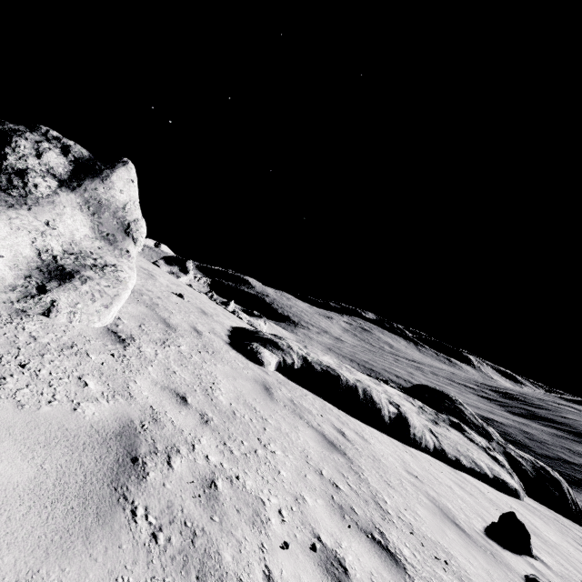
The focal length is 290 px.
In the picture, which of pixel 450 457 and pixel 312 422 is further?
pixel 450 457

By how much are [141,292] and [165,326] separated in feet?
7.32

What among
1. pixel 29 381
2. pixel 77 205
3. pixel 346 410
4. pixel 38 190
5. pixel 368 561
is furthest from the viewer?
pixel 346 410

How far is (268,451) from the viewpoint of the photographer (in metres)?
3.67

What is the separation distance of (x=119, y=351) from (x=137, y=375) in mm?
528

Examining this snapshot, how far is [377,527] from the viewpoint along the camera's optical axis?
3.51 metres

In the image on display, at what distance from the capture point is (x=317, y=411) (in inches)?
275

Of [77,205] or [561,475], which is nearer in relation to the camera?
[77,205]

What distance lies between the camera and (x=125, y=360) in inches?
143

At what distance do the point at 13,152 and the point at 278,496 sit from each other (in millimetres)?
6056

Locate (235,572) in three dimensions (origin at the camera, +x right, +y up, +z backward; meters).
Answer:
(-0.37, -1.84, -1.90)

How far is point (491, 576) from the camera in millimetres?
4078

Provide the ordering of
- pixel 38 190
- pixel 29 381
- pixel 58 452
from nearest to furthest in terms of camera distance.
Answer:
1. pixel 58 452
2. pixel 29 381
3. pixel 38 190

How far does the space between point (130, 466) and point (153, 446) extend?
35 centimetres

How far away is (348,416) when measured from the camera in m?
8.59

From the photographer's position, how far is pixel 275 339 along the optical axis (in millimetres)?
9797

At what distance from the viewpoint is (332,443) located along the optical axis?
17.8 ft

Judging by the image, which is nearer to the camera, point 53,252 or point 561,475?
point 53,252

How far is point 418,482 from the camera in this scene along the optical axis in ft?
20.9

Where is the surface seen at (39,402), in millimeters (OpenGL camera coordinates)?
(-1921, -851, -2223)

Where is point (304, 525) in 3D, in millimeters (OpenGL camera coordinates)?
(125, -2216, -2754)

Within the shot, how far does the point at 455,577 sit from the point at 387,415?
20.8ft

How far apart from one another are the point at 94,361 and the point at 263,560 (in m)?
2.53
